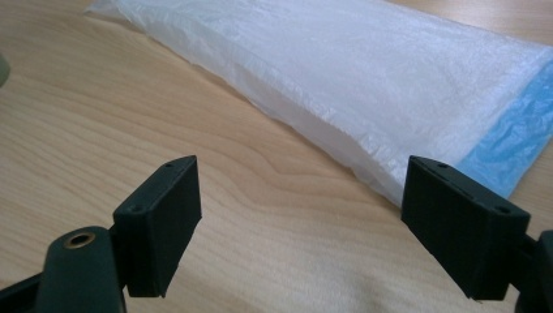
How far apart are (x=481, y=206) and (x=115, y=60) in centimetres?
32.3

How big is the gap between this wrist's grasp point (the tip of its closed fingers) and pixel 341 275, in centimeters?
5.7

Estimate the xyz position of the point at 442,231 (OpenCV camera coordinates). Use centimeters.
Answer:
(4.7, 2.1, 7.9)

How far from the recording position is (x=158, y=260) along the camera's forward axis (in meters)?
0.068

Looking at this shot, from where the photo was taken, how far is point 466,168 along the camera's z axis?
0.526 ft

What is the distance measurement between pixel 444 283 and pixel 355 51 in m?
0.202

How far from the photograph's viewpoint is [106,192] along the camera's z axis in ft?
0.574

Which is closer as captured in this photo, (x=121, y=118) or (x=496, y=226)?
(x=496, y=226)

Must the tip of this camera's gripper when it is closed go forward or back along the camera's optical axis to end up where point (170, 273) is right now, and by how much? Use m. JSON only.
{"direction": "back", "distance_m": 0.038}

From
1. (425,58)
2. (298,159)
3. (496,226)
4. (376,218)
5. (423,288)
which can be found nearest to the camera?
(496,226)

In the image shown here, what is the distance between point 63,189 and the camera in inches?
7.03

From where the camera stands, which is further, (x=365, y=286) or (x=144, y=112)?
(x=144, y=112)

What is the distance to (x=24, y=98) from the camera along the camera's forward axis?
252 millimetres

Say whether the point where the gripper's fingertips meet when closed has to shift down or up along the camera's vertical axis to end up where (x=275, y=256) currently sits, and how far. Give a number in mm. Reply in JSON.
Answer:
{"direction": "down", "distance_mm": 43}

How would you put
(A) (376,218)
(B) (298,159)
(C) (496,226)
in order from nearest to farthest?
1. (C) (496,226)
2. (A) (376,218)
3. (B) (298,159)

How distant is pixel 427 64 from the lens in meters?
0.234

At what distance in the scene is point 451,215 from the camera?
75mm

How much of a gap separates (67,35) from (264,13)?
0.774 ft

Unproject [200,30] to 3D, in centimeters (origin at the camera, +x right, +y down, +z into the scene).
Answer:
(-6.8, -11.3, 25.5)

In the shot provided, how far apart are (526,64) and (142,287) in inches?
11.54

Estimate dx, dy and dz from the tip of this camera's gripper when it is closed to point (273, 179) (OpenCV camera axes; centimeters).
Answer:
(-1.0, 0.7, 6.0)

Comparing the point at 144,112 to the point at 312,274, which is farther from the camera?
the point at 144,112

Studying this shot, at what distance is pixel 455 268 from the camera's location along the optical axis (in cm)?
7.4

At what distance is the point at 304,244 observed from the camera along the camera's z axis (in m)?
0.143

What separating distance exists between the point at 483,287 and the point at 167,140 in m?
0.190

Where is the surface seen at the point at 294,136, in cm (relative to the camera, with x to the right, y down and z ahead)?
(1.3, -1.4, 19.5)

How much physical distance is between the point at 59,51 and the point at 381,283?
38.0 centimetres
